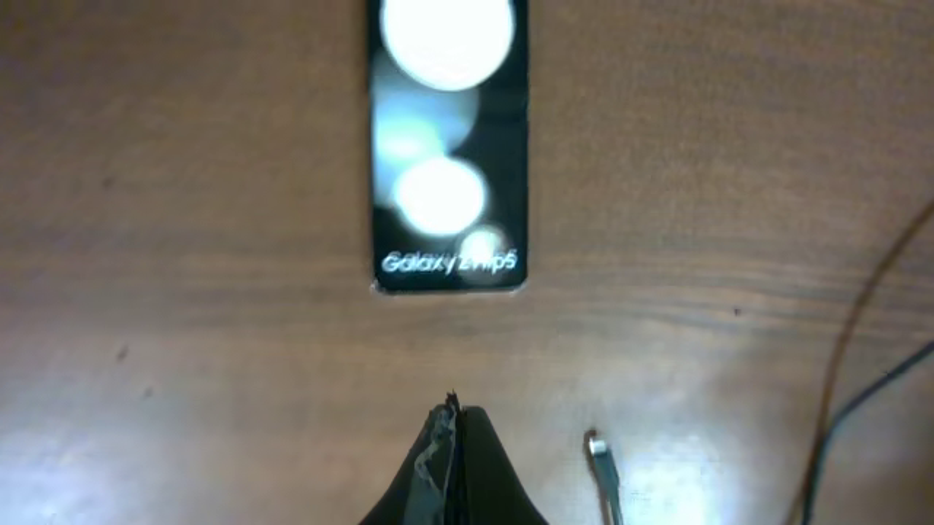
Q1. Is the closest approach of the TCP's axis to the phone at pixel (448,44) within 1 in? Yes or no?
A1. no

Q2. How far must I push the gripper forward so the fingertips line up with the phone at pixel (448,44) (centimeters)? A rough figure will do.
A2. 16 cm in the pointing direction.

